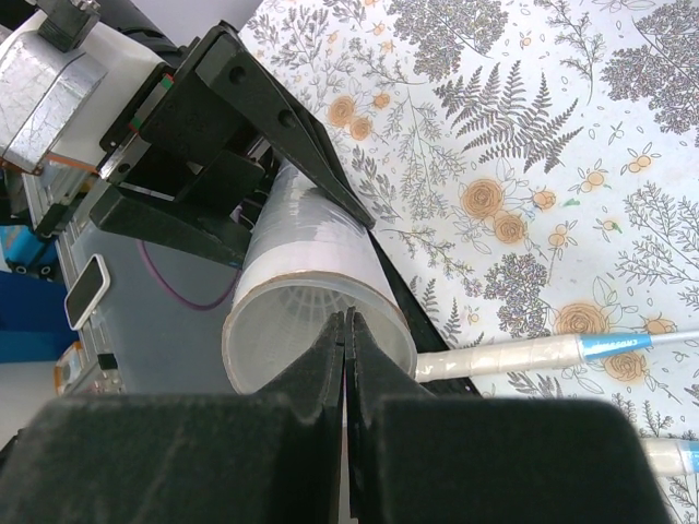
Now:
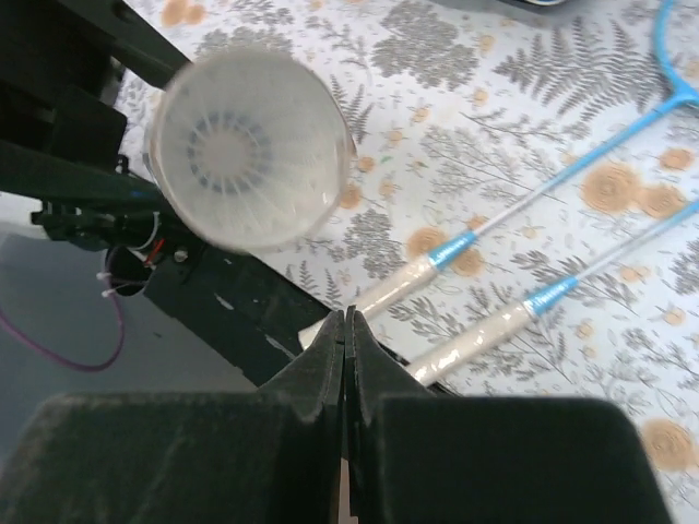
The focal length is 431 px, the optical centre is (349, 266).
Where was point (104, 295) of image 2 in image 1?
hidden
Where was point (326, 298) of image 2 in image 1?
[443, 328]
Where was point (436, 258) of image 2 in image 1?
[588, 348]
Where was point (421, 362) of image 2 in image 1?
hidden
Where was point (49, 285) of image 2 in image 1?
hidden
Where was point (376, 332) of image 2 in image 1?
[484, 388]
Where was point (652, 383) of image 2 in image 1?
out of view
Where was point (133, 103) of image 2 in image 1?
[310, 37]
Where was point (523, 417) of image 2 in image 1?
on the gripper
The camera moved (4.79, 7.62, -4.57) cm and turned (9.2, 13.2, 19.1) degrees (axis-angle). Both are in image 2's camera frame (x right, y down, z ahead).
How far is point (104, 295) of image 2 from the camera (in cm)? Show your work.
Same point in image 1: hidden, so can't triangulate
Depth by eye ≈ 58.4 cm
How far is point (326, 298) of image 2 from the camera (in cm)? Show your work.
Same point in image 1: (443, 328)
Lens distortion: small
Corrected for the turn = (443, 328) rotated by (-9.2, -13.2, -19.1) degrees = (372, 379)
Parallax in y = 379 − 298 = 81 px
Pixels from centre = 379 − 266 = 113 px
Depth = (focal length × move down − pixels from centre × move ahead) ÷ parallax = (431 × 7.62 − 113 × (-4.57)) ÷ 81 = (3284.22 − (-516.41)) ÷ 81 = 3800.63 ÷ 81 = 46.9 cm
